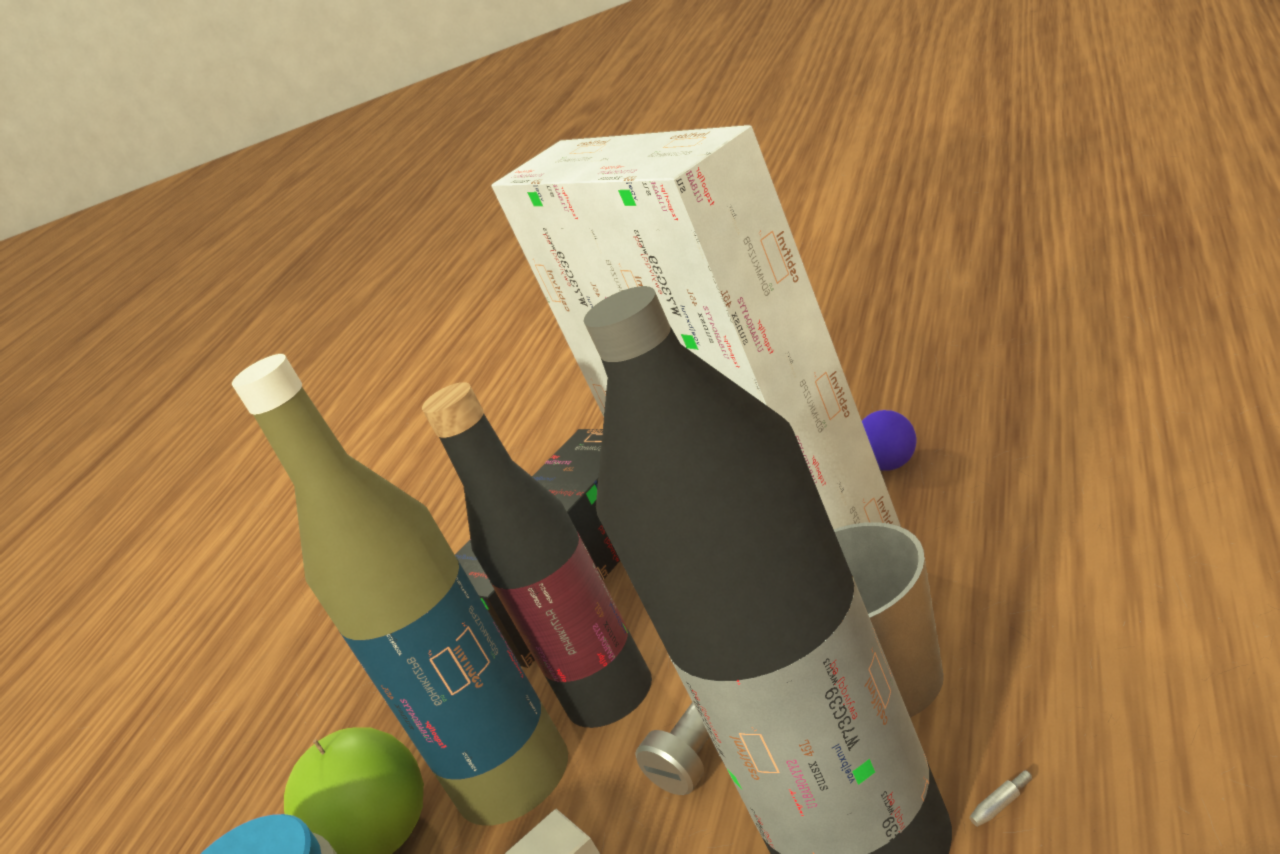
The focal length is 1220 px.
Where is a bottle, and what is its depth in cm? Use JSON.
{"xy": [754, 598], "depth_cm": 48.3}
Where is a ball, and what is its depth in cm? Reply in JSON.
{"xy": [890, 438], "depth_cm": 84.6}
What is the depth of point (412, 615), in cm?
65.5
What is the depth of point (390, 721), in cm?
85.7
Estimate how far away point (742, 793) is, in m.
0.562
